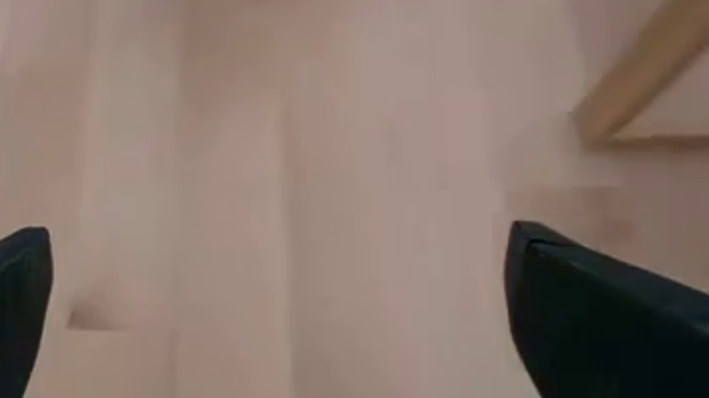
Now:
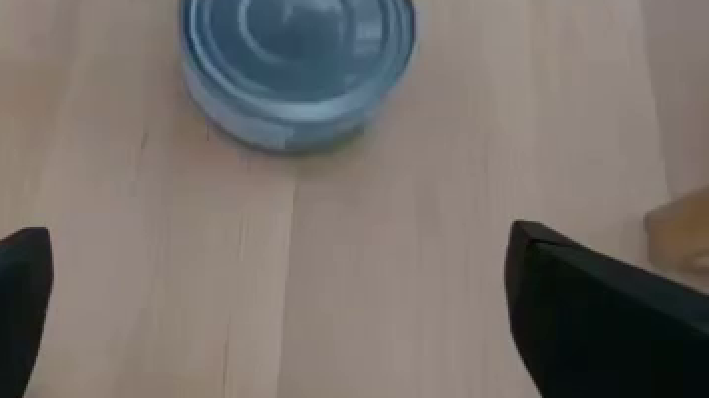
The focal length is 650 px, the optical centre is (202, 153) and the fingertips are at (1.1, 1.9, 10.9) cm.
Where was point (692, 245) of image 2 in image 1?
[607, 116]
